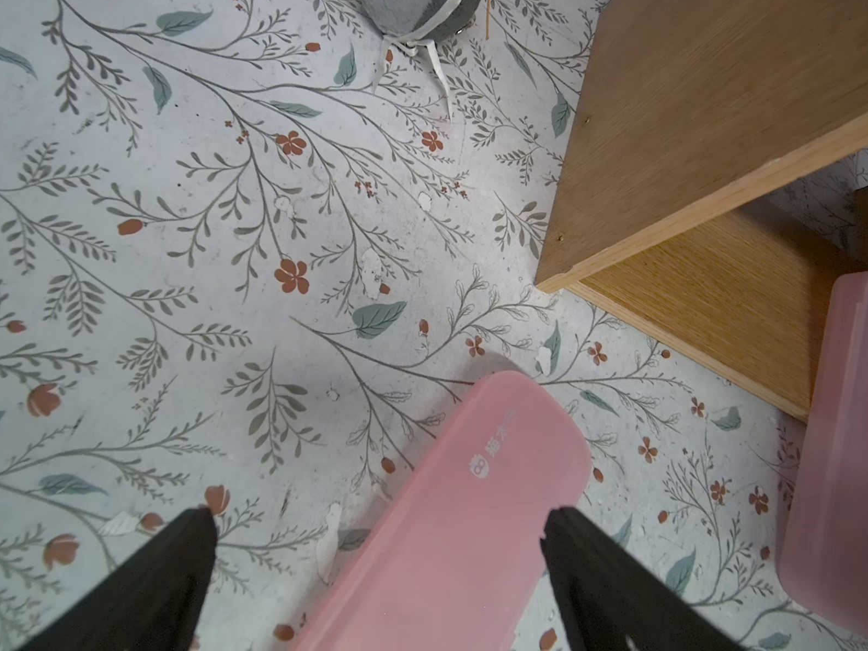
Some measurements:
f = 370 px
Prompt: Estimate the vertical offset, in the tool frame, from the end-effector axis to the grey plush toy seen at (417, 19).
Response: The up/down move of the end effector in its own frame that lines it up with the grey plush toy seen at (417, 19) is 13.7 cm up.

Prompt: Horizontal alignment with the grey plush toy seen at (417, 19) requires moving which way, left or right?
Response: Compared with the jaws, the grey plush toy seen at (417, 19) is off to the right.

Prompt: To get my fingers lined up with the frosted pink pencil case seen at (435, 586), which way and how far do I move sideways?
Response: Relative to the jaws, the side-to-side position of the frosted pink pencil case seen at (435, 586) is 2.1 cm right.

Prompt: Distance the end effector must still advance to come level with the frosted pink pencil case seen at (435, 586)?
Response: Projected onto the approach axis, the distance from the fingertips to the frosted pink pencil case seen at (435, 586) comes to 3.9 cm.

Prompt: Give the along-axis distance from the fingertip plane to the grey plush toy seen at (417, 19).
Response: Measured along the approach axis, the fingertips are short of the grey plush toy seen at (417, 19) by 20.0 cm.

